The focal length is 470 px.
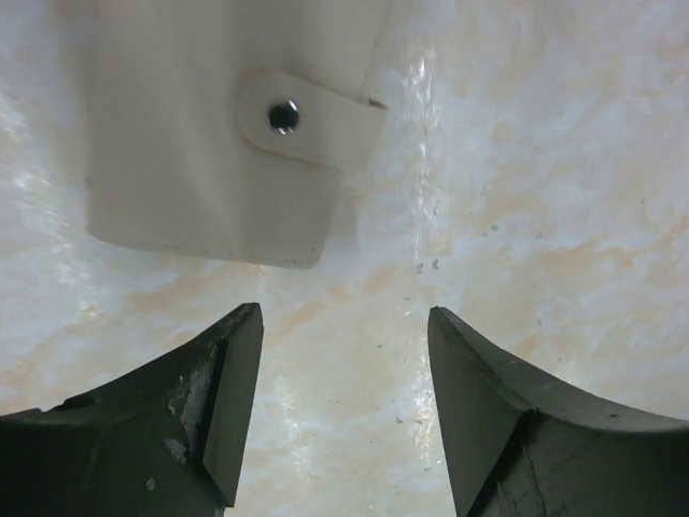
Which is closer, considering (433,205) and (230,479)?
(230,479)

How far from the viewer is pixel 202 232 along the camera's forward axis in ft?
0.54

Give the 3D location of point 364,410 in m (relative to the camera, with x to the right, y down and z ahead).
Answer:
(0.009, 0.073, 0.223)

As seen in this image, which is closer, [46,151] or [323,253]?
[46,151]

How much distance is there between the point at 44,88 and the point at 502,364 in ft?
0.47

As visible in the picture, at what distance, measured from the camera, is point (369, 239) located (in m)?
0.18

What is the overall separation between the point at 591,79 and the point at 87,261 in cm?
19.1

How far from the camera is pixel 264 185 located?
16.0cm

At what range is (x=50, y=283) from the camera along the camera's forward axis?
6.37 inches

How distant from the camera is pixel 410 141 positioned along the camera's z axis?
165 mm

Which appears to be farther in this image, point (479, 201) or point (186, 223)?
point (479, 201)

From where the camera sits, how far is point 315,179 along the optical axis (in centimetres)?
16.3

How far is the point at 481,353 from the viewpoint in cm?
10.1

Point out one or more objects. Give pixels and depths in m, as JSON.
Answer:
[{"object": "card holder", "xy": [201, 162], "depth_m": 0.153}]

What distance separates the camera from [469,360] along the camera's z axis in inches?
3.91

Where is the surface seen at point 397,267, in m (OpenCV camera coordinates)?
(0.021, 0.004, 0.188)

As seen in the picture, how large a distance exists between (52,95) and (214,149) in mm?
48
